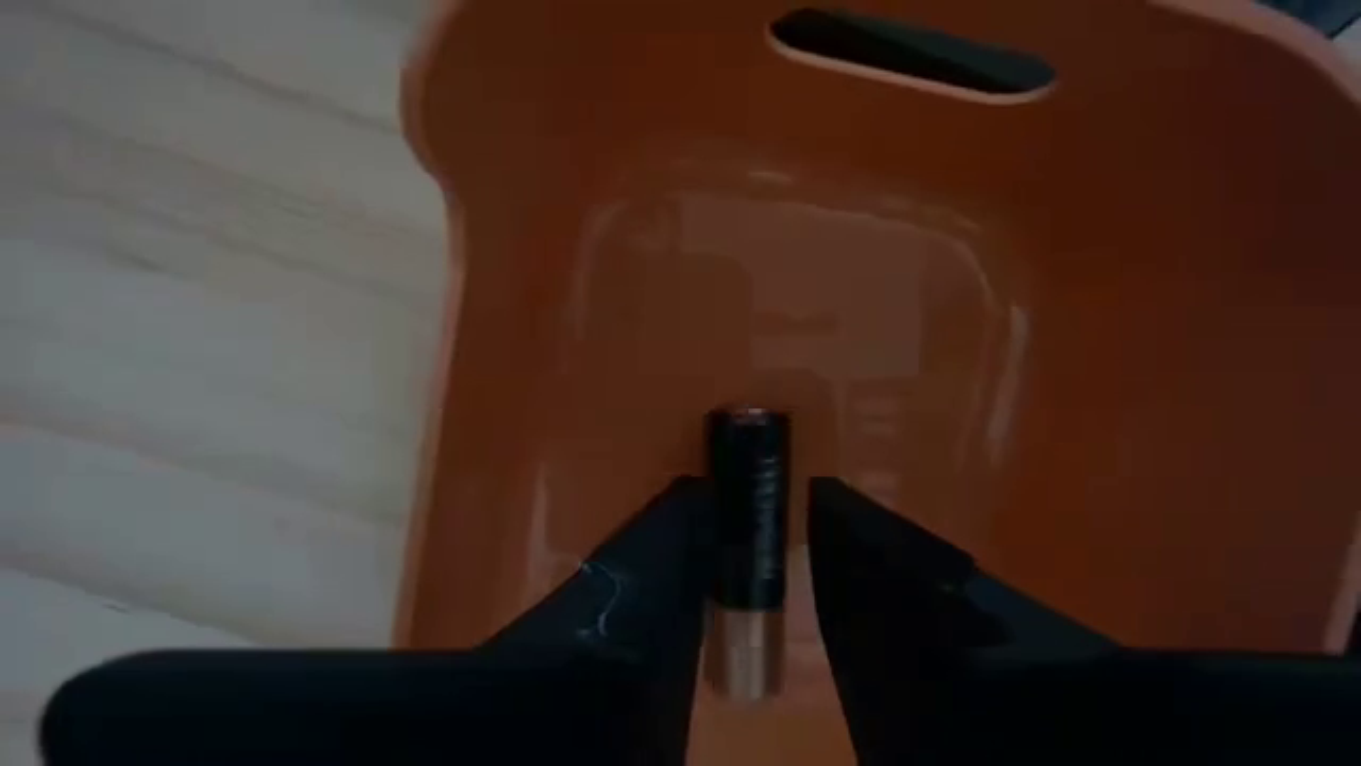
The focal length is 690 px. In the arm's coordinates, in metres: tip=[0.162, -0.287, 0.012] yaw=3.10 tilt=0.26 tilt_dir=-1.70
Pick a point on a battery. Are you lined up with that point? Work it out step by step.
Battery: at (747, 511)
Spot straight below the gripper: (753, 505)
Error right in the picture: about -0.001 m
Error up in the picture: about -0.001 m
Picture right, in the arm's axes = (cos(yaw), sin(yaw)) = (cos(3.10), sin(3.10)) = (-0.999, 0.042)
Picture up, in the arm's axes = (-sin(yaw), cos(yaw)) = (-0.042, -0.999)
Move = error right * picture right + error up * picture up = -0.001 * (-0.999, 0.042) + (-0.001) * (-0.042, -0.999) = (0.001, 0.001) m
New position = tip + move = (0.162, -0.287) + (0.001, 0.001) = (0.163, -0.286) m
Distance to move = sqrt(0.001^2 + 0.001^2) = 0.001 m
Lined up (within 0.02 m)? 0.001 < 0.02, so yes
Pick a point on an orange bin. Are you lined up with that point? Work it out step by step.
Orange bin: at (1191, 320)
Spot straight below the gripper: (753, 505)
Error right in the picture: about 0.058 m
Error up in the picture: about 0.029 m
Picture right, in the arm's axes = (cos(yaw), sin(yaw)) = (cos(3.10), sin(3.10)) = (-0.999, 0.042)
Picture up, in the arm's axes = (-sin(yaw), cos(yaw)) = (-0.042, -0.999)
Move = error right * picture right + error up * picture up = 0.058 * (-0.999, 0.042) + 0.029 * (-0.042, -0.999) = (-0.059, -0.027) m
New position = tip + move = (0.162, -0.287) + (-0.059, -0.027) = (0.103, -0.314) m
Distance to move = sqrt((-0.059)^2 + (-0.027)^2) = 0.065 m
Lined up (within 0.02 m)? 0.065 >= 0.02, so no
